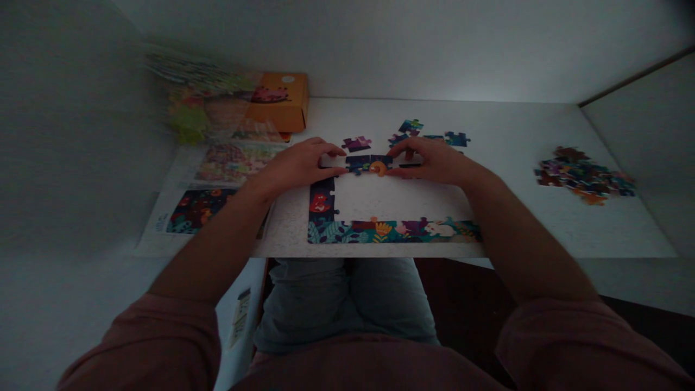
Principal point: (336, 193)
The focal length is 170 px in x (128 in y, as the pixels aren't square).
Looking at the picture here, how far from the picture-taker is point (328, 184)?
1.021 ft

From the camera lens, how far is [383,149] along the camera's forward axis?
34.0 cm

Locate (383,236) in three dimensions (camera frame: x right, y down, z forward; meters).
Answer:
(0.079, 0.096, 0.279)

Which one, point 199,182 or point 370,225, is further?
point 199,182

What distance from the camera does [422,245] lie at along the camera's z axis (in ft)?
0.913

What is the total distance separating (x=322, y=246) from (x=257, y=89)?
1.264 feet

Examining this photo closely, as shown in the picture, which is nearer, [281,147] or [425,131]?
[281,147]

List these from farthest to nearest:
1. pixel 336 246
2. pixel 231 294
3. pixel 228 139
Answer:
1. pixel 231 294
2. pixel 228 139
3. pixel 336 246

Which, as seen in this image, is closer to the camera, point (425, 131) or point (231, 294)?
point (425, 131)

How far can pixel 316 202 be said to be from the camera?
29.7cm

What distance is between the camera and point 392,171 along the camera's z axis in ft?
1.016

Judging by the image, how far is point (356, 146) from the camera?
0.343 metres

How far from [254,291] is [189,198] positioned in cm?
67.3

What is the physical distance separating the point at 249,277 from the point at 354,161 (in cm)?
72.7

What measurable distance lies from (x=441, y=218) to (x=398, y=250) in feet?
0.350

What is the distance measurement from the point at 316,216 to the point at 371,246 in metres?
0.112

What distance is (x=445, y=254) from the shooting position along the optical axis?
0.922ft

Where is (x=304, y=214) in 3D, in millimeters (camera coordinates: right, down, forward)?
(-55, 48, 291)

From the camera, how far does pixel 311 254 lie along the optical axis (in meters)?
0.267

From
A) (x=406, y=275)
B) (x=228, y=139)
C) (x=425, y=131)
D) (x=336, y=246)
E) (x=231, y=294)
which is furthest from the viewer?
(x=231, y=294)

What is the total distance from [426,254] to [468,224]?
0.102m

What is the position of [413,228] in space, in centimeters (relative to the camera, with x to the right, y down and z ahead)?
(13.1, 7.9, 28.6)

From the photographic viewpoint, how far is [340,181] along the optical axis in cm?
31.5
